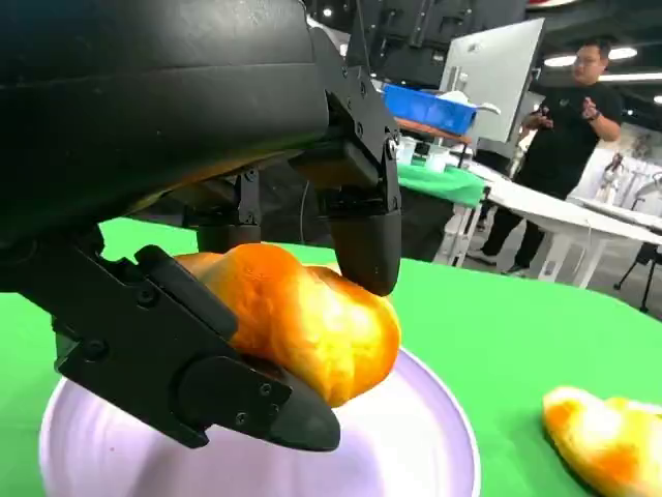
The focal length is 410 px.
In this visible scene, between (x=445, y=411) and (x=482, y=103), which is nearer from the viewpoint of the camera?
(x=445, y=411)

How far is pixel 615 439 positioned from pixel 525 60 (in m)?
1.290

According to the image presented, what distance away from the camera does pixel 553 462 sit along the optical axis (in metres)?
0.234

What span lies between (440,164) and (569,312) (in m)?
0.618

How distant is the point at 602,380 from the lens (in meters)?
0.339

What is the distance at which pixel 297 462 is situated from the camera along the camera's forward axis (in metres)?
0.193

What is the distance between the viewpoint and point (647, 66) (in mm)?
5088

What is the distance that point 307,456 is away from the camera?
19.7cm

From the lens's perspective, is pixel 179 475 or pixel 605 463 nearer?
pixel 179 475

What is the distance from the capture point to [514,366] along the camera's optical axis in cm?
33.2

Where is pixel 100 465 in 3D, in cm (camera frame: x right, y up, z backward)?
(-9.5, -8.7, -16.3)

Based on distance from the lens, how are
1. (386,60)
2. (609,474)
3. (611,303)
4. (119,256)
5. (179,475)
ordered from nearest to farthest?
1. (179,475)
2. (609,474)
3. (119,256)
4. (611,303)
5. (386,60)

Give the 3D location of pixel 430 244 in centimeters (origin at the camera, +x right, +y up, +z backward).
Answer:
(24.2, 1.3, -105.1)

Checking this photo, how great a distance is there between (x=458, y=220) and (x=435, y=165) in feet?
0.498

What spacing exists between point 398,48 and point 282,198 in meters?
1.897

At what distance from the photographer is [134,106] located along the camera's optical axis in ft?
0.198

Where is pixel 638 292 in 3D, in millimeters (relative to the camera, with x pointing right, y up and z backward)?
(2759, -389, -3679)

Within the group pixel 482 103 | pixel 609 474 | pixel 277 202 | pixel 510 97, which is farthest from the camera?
pixel 482 103

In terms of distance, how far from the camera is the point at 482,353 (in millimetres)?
341

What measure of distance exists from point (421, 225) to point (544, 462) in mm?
819

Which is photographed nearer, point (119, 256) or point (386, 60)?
point (119, 256)

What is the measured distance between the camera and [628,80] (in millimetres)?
5181

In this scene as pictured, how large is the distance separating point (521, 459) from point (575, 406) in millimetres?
47
